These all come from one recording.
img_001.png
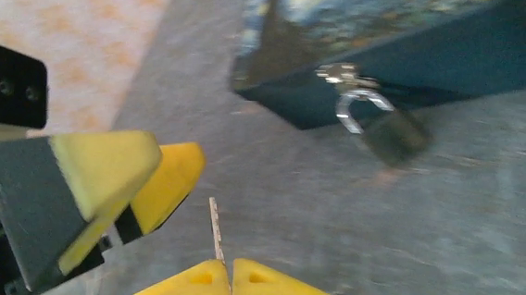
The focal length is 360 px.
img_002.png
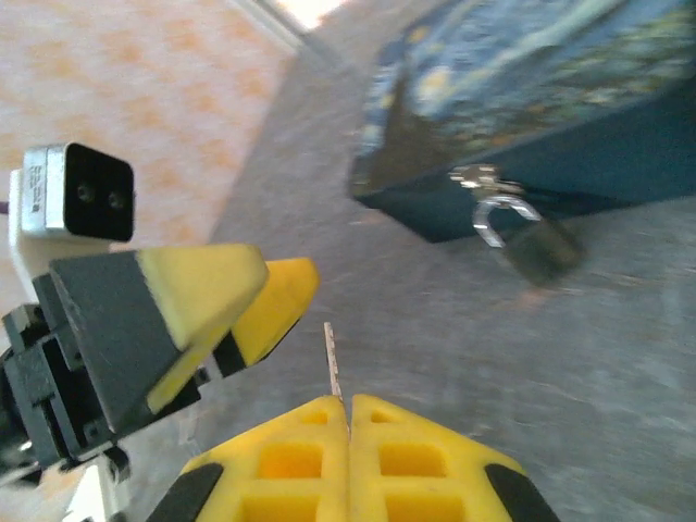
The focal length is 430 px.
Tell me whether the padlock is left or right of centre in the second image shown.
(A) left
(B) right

(B)

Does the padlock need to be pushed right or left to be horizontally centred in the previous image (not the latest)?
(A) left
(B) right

(A)

